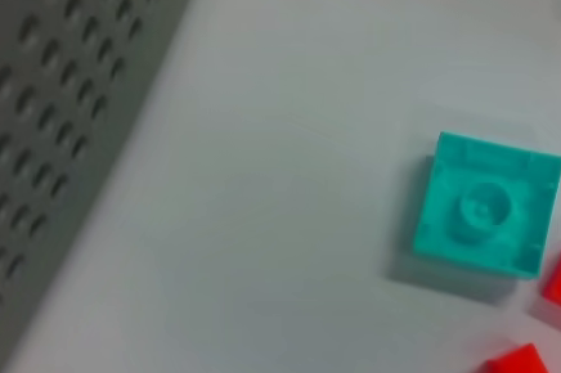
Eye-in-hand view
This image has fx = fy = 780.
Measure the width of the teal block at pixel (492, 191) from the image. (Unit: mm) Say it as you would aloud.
Thirty-one millimetres

